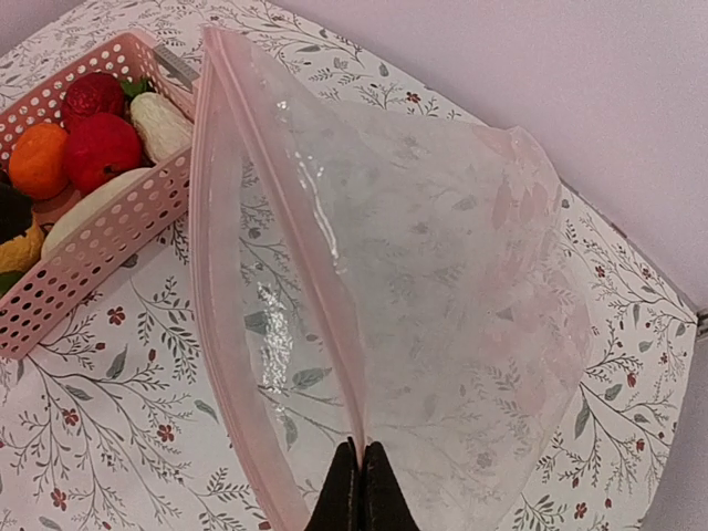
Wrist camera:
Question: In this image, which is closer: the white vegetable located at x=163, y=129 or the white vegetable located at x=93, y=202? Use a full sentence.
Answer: Looking at the white vegetable located at x=163, y=129 and the white vegetable located at x=93, y=202, what sits nearer the lens is the white vegetable located at x=93, y=202.

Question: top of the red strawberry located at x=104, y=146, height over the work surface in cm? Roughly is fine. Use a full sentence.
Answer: Measured up from the work surface, the highest point of the red strawberry located at x=104, y=146 is at 7 cm.

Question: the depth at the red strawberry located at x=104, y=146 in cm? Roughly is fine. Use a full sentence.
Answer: Measured from the camera, the red strawberry located at x=104, y=146 is 26 cm away.

